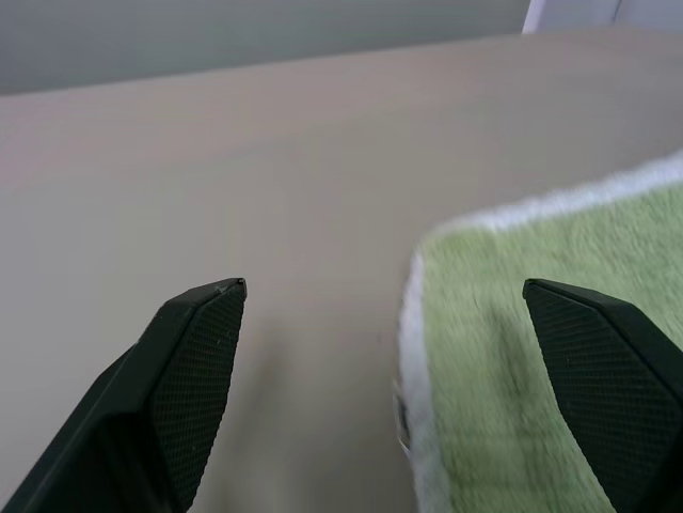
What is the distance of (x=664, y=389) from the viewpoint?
0.06 m

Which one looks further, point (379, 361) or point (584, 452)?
point (379, 361)

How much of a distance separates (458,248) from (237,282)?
0.11m

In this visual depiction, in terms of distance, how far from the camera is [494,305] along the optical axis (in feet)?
0.51

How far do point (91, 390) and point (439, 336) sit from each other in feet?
0.36

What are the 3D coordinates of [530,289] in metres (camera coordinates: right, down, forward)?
(0.046, 0.008, 0.101)

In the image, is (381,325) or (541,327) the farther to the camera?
(381,325)

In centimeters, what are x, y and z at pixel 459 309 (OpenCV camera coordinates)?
(4.3, 1.9, 15.5)

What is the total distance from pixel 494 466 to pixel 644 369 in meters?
0.06

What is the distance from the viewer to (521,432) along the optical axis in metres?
0.12

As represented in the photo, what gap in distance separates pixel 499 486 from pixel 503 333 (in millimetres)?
52

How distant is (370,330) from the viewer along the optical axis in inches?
5.84

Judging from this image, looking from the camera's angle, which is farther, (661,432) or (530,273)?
(530,273)

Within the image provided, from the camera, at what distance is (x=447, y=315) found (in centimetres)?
15.3

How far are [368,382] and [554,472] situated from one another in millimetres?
56

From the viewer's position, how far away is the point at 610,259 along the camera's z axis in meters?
0.18

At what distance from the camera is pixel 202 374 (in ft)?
0.24

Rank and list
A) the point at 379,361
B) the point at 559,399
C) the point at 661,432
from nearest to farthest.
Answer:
1. the point at 661,432
2. the point at 559,399
3. the point at 379,361

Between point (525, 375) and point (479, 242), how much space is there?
69 millimetres

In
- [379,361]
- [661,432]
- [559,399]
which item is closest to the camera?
[661,432]

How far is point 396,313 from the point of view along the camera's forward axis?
154mm

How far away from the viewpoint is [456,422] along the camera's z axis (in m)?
0.12

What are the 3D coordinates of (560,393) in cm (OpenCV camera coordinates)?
(4.6, 2.9, 8.8)
